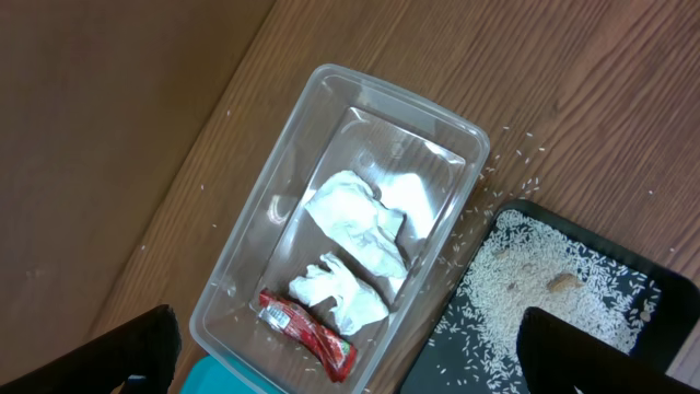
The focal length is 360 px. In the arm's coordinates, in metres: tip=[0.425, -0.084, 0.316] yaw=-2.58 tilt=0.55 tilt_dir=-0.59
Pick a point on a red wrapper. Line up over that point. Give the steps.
Red wrapper: pixel (282, 313)
Where the gripper would land: (415, 244)
Offset right in the picture ≈ -0.155 m
Offset up in the picture ≈ -0.085 m
Picture right, in the arm's axes = (cos(yaw), sin(yaw)) = (cos(-2.58), sin(-2.58)) = (-0.846, -0.533)
Picture up, in the arm's axes = (-sin(yaw), cos(yaw)) = (0.533, -0.846)
Move = offset right × picture right + offset up × picture up = -0.155 × (-0.846, -0.533) + (-0.085) × (0.533, -0.846) = (0.086, 0.155) m
Target = tip + move = (0.425, -0.084) + (0.086, 0.155) = (0.511, 0.071) m
Distance to move = √(0.086² + 0.155²) = 0.177 m
Lined up before the move (within 0.02 m)? 0.177 ≥ 0.02, so no
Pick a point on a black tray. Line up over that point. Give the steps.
Black tray: pixel (664, 333)
Where the gripper would land: (415, 244)
Offset right in the picture ≈ 0.231 m
Offset up in the picture ≈ -0.077 m
Picture right, in the arm's axes = (cos(yaw), sin(yaw)) = (cos(-2.58), sin(-2.58)) = (-0.846, -0.533)
Picture up, in the arm's axes = (-sin(yaw), cos(yaw)) = (0.533, -0.846)
Move = offset right × picture right + offset up × picture up = 0.231 × (-0.846, -0.533) + (-0.077) × (0.533, -0.846) = (-0.236, -0.058) m
Target = tip + move = (0.425, -0.084) + (-0.236, -0.058) = (0.189, -0.142) m
Distance to move = √((-0.236)² + (-0.058)²) = 0.243 m
Lined up before the move (within 0.02 m)? 0.243 ≥ 0.02, so no
